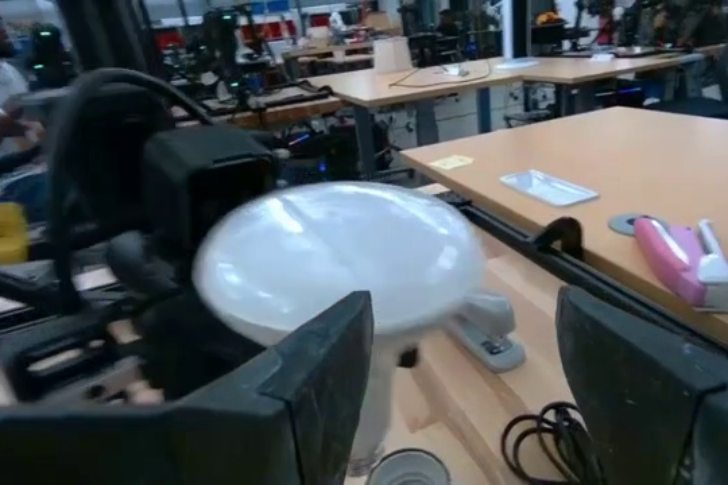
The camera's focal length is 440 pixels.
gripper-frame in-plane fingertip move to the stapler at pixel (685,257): 25.7 cm to the right and 11.6 cm down
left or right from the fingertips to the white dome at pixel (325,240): left
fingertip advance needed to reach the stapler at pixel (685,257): 31.2 cm
